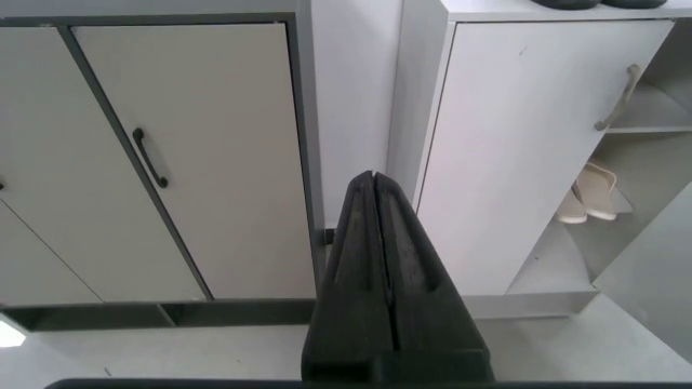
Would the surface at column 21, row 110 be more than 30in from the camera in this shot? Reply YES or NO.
NO
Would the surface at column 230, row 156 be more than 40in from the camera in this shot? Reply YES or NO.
NO
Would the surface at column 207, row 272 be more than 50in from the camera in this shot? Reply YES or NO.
NO
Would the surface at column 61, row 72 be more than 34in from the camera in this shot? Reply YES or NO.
NO
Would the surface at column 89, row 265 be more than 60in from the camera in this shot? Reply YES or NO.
NO
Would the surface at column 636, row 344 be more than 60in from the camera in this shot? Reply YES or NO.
NO
